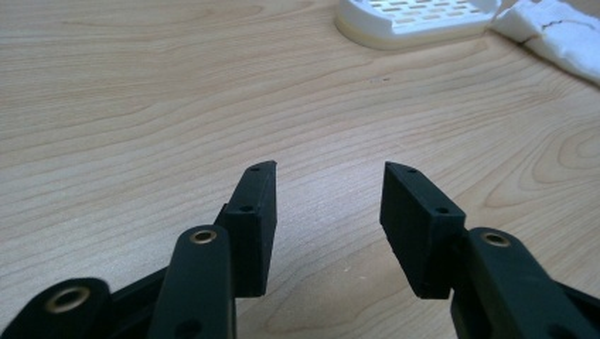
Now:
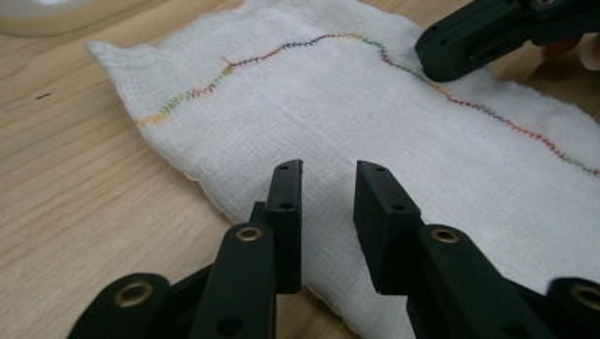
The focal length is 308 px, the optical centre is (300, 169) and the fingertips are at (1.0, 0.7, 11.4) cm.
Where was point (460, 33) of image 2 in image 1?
out of view
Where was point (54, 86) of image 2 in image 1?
[390, 76]
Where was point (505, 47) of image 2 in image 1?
out of view
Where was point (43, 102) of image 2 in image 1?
[387, 82]
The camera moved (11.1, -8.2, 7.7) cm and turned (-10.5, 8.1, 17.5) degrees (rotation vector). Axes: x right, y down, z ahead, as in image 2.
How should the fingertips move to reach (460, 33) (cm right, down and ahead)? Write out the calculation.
Same point in image 1: out of view, so can't triangulate
Depth ~ 13.1 cm
Right of the camera = (x - centre x) * depth / focal length = (460 - 300) * 13.1 / 308 = 6.8 cm
Down from the camera = (y - centre y) * depth / focal length = (33 - 169) * 13.1 / 308 = -5.8 cm
Offset = (right, down, depth) - fingertips = (6.8, -5.8, 13.1) - (1.0, 0.7, 11.4) = (5.8, -6.5, 1.7) cm
Between the fingers? no
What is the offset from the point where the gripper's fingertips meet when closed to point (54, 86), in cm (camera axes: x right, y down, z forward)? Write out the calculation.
Same point in image 1: (390, 76)
Lens distortion: small
Without the rotation = (390, 76) rotated by (10.5, -8.1, -17.5) degrees = (308, -4)
Shift in x = 308 - 54 = 254 px
Pixels from centre = 308 - 300 = 8 px
Depth = (focal length * move right - pixels from centre * move ahead) / shift = (308 * 11.1 - 8 * 7.7) / 254 = (3418.8 - 61.6) / 254 = 3357.2 / 254 = 13.2 cm
Right of the camera ~ -10.7 cm
Down from the camera ~ -3.6 cm
Offset = (right, down, depth) - fingertips = (-10.7, -3.6, 13.2) - (1.0, 0.7, 11.4) = (-11.7, -4.3, 1.8) cm
Between the fingers? no
